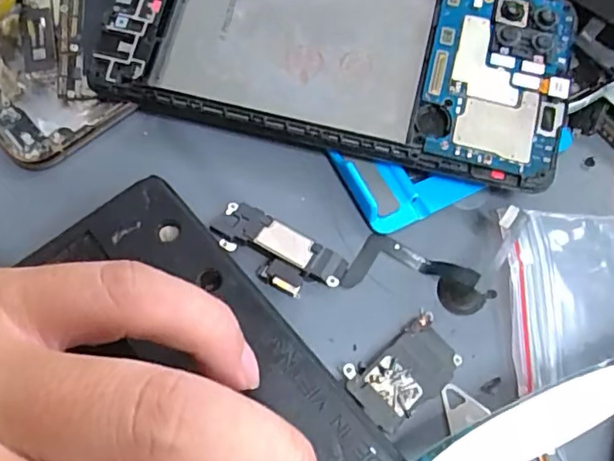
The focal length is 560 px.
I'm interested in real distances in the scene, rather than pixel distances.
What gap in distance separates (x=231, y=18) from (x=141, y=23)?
3.1 cm

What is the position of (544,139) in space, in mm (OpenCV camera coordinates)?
(78, -30, 184)

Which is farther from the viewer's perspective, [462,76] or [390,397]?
[462,76]

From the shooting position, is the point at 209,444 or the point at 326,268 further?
the point at 326,268

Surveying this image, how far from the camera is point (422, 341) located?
172mm

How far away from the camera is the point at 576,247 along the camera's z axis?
0.613 feet

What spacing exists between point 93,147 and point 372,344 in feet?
0.376

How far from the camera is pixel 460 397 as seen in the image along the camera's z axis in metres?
0.169

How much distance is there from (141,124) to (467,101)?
0.370ft

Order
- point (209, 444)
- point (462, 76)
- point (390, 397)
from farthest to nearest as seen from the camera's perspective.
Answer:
point (462, 76) > point (390, 397) > point (209, 444)

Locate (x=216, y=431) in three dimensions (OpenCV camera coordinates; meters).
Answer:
(-0.017, 0.037, 0.103)

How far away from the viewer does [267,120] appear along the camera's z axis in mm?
184

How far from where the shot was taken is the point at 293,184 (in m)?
0.191

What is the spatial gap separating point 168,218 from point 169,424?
0.082 meters

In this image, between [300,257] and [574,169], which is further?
[574,169]

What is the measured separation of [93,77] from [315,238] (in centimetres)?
9.3

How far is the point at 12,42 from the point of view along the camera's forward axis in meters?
0.207

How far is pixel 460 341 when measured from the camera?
0.176 m

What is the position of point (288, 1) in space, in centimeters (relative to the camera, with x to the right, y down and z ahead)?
(-0.7, -8.1, 19.8)

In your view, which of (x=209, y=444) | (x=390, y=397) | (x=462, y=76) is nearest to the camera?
(x=209, y=444)

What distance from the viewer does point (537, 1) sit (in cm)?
19.3

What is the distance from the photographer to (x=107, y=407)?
0.324ft

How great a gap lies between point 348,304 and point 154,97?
0.094 meters
